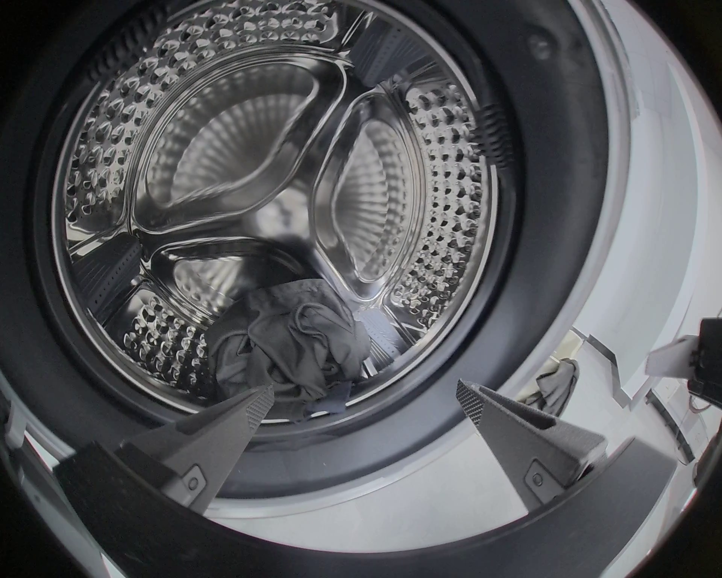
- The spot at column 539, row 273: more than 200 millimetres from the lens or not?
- no
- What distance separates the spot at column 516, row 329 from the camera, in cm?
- The camera is 11.7 centimetres from the spot at column 516, row 329.
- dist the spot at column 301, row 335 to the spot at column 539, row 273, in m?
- My estimate is 0.204 metres.
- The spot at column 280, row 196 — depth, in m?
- Roughly 0.249 metres from the viewpoint.
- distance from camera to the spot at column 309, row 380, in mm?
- It's 164 millimetres away.
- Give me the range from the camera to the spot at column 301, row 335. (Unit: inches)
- Estimated at 7.4 inches.
